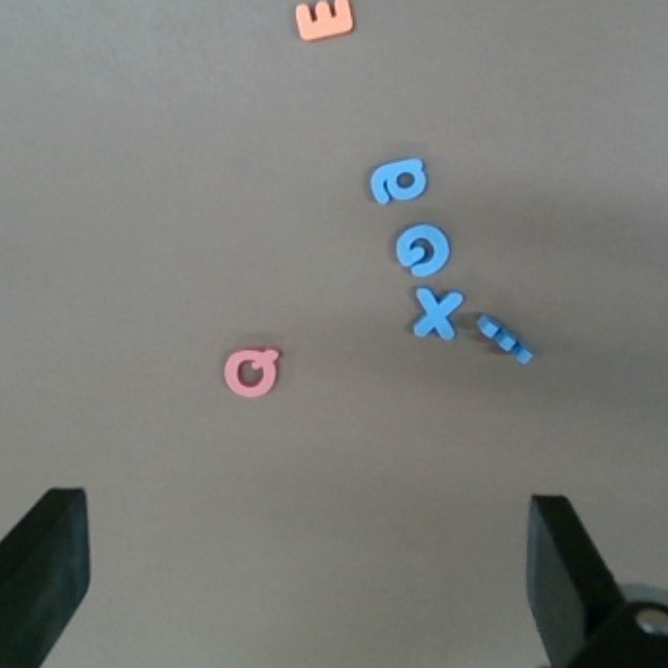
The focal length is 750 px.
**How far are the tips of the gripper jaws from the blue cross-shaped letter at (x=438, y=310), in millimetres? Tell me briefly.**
319 millimeters.

